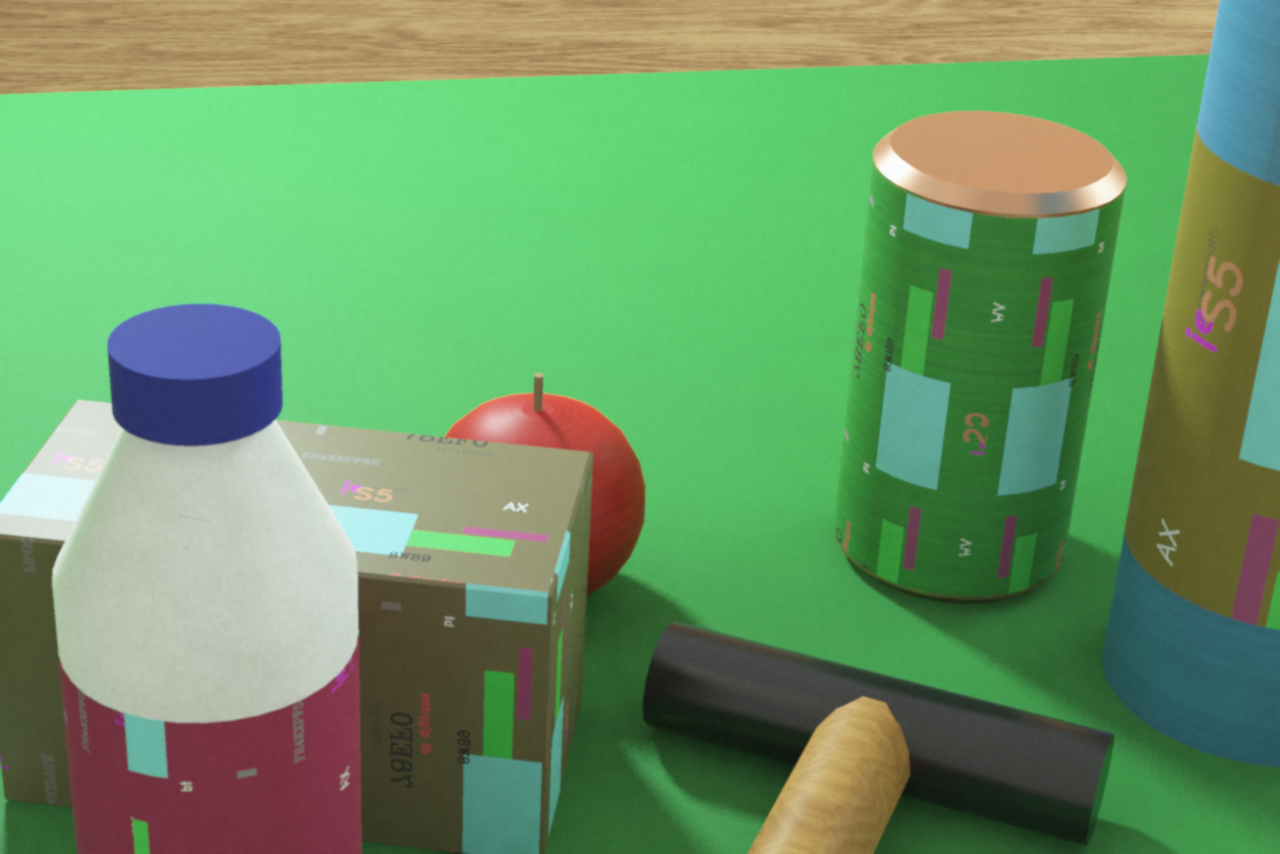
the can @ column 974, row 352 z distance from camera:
57.0 cm
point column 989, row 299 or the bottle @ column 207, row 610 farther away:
point column 989, row 299
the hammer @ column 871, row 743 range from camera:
51.1 cm
